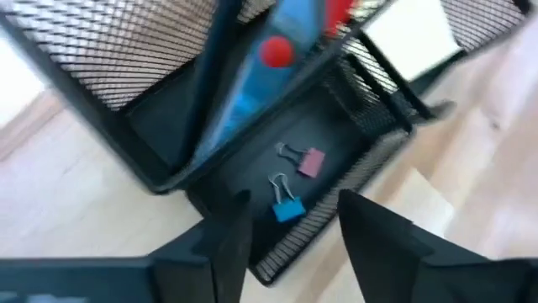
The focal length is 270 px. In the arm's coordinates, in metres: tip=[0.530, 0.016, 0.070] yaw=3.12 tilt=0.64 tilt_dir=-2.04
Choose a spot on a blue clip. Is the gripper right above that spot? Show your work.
Blue clip: at (287, 209)
Going straight down, the gripper lands at: (264, 205)
Gap right in the picture ≈ 0.012 m
Gap up in the picture ≈ -0.003 m
Picture right, in the arm's axes = (cos(yaw), sin(yaw)) = (cos(3.12), sin(3.12)) = (-1.000, 0.022)
Picture up, in the arm's axes = (-sin(yaw), cos(yaw)) = (-0.022, -1.000)
Move = gap right · picture right + gap up · picture up = 0.012 · (-1.000, 0.022) + (-0.003) · (-0.022, -1.000) = (-0.012, 0.003) m
New position = tip + move = (0.530, 0.016) + (-0.012, 0.003) = (0.518, 0.019) m
Distance to move = √((-0.012)² + 0.003²) = 0.012 m
Lined up (within 0.02 m)? 0.012 < 0.02, so yes
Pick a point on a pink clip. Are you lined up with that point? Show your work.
Pink clip: at (309, 160)
Going straight down, the gripper lands at: (264, 205)
Gap right in the picture ≈ 0.024 m
Gap up in the picture ≈ 0.026 m
Picture right, in the arm's axes = (cos(yaw), sin(yaw)) = (cos(3.12), sin(3.12)) = (-1.000, 0.022)
Picture up, in the arm's axes = (-sin(yaw), cos(yaw)) = (-0.022, -1.000)
Move = gap right · picture right + gap up · picture up = 0.024 · (-1.000, 0.022) + 0.026 · (-0.022, -1.000) = (-0.025, -0.025) m
New position = tip + move = (0.530, 0.016) + (-0.025, -0.025) = (0.505, -0.009) m
Distance to move = √((-0.025)² + (-0.025)²) = 0.035 m
Lined up (within 0.02 m)? 0.035 ≥ 0.02, so no
